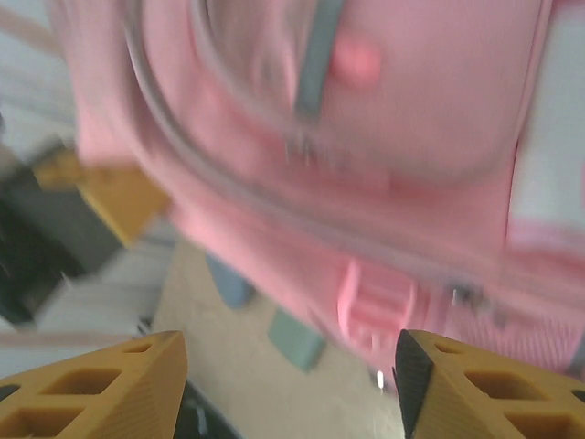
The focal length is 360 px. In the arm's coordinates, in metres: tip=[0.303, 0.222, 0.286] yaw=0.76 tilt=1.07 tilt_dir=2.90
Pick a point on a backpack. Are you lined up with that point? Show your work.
Backpack: pixel (345, 232)
Going straight down, the gripper lands at: (546, 355)
Offset right in the picture ~ -0.017 m
Offset up in the picture ~ 0.049 m
Picture right, in the arm's axes = (cos(yaw), sin(yaw)) = (cos(0.76), sin(0.76)) = (0.725, 0.689)
Picture up, in the arm's axes = (-sin(yaw), cos(yaw)) = (-0.689, 0.725)
Move = offset right * picture right + offset up * picture up = -0.017 * (0.725, 0.689) + 0.049 * (-0.689, 0.725) = (-0.046, 0.024) m
New position = tip + move = (0.303, 0.222) + (-0.046, 0.024) = (0.257, 0.246) m
Length of the move = sqrt((-0.046)**2 + 0.024**2) = 0.052 m
Lined up (within 0.02 m)? 0.052 >= 0.02, so no
